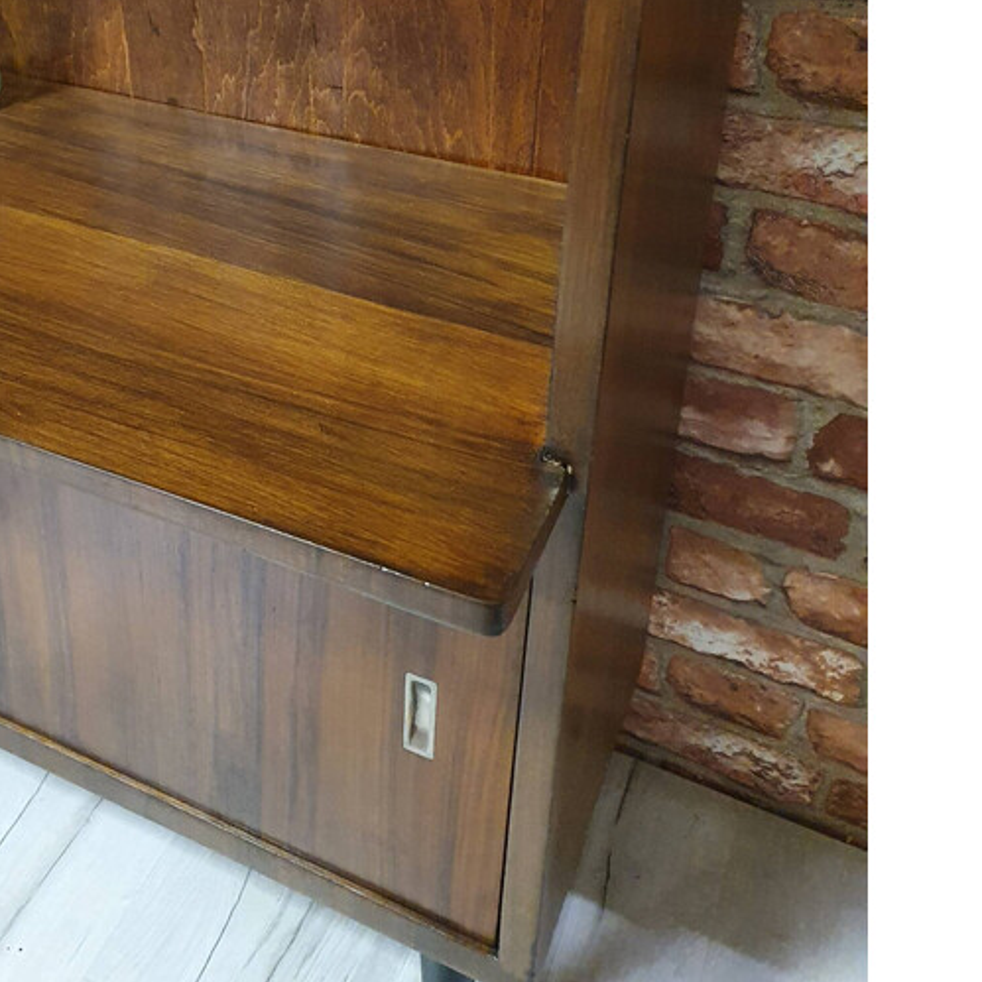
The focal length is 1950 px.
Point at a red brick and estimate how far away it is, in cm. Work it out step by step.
Pixel: (756, 648)
Endpoints: (650, 611), (860, 685)
Apparent size = sqrt((860 - 650)**2 + (685 - 611)**2) = 223 px
True size ~ 17.5 cm
Distance from the camera = focal length * true size / apparent size = 1950 * 17.5 / 223 = 153.0 cm
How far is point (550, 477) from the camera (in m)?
1.113
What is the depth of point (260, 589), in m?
1.244
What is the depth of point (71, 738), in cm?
140.3
